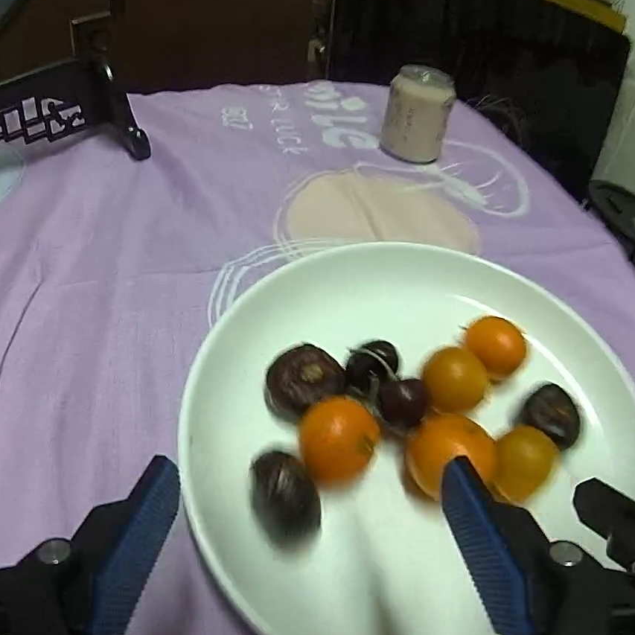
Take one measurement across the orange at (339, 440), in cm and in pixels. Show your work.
Actual size ≈ 3.6 cm
Opposite edges: (320, 401), (356, 475)
Size in the image = sqrt((356 - 320)^2 + (475 - 401)^2) = 82 px
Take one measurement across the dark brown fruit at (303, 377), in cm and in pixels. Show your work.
Actual size ≈ 3.9 cm
Opposite edges: (267, 399), (334, 359)
Size in the image = sqrt((334 - 267)^2 + (399 - 359)^2) = 78 px
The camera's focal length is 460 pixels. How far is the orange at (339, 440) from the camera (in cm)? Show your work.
Depth = focal length * actual size / size in the image = 460 * 3.6 / 82 = 20.2 cm
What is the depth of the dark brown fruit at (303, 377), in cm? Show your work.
Depth = focal length * actual size / size in the image = 460 * 3.9 / 78 = 23.0 cm
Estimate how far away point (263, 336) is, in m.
0.24
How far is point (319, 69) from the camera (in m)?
0.99
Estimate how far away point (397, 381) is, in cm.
20.9
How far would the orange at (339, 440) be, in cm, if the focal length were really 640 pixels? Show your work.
Depth = focal length * actual size / size in the image = 640 * 3.6 / 82 = 28.1 cm
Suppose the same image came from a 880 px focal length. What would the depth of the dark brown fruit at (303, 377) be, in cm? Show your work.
Depth = focal length * actual size / size in the image = 880 * 3.9 / 78 = 44.0 cm
